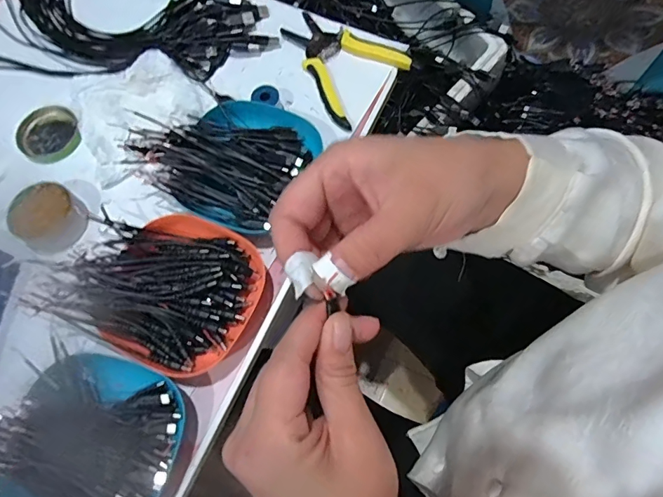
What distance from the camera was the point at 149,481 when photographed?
355 mm

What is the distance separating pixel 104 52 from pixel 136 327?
0.344 m

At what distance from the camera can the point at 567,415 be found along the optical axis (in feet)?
0.814

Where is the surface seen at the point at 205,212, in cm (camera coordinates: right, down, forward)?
(-12.3, -3.4, 45.0)

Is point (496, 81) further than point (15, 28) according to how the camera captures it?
Yes

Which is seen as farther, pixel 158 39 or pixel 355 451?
pixel 158 39

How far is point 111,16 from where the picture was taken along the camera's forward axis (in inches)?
23.28

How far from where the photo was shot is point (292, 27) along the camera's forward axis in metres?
0.549

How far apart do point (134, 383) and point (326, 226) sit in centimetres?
26.9

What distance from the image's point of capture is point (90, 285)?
0.402 metres

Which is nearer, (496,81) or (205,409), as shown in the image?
(205,409)

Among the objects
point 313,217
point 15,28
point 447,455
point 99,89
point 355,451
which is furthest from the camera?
point 15,28

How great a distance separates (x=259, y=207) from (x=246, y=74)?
188mm

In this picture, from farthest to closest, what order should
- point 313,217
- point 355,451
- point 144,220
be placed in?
point 144,220 → point 313,217 → point 355,451

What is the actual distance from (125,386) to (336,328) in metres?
0.283

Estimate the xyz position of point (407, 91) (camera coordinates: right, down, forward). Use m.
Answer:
(0.126, -0.255, 0.742)

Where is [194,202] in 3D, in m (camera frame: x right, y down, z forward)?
(-0.132, -0.044, 0.450)

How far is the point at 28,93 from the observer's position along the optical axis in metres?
0.543

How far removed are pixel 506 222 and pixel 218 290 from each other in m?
0.259

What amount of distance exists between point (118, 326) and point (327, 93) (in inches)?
12.62

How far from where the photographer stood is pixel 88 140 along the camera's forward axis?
510 mm

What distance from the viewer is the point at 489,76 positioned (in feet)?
2.377

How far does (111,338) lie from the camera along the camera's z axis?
0.403 meters
